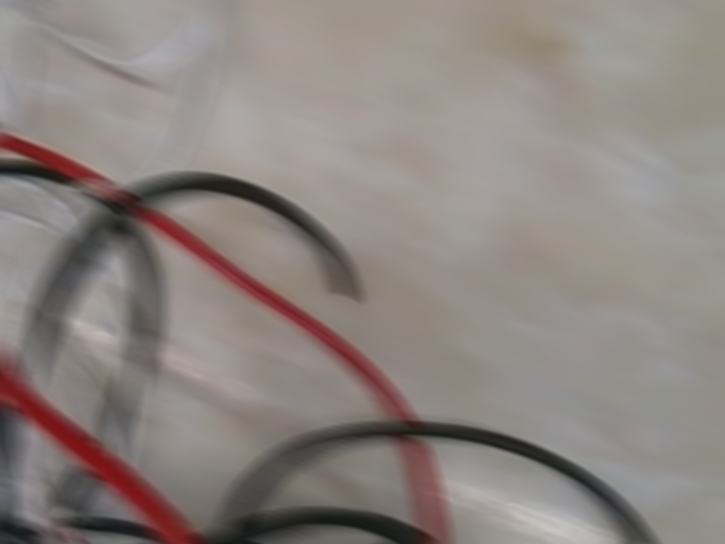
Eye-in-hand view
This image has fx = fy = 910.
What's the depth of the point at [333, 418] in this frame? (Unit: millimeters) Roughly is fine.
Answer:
205
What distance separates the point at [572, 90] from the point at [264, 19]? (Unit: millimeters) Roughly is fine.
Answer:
73
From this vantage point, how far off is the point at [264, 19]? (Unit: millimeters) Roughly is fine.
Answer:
213
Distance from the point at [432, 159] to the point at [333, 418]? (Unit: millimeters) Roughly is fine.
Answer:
64
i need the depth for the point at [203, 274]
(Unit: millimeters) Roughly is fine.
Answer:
206
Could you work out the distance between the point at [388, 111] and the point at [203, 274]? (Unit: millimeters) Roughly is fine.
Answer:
57
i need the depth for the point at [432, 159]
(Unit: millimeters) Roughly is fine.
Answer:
213
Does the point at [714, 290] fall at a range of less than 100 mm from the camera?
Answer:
No.
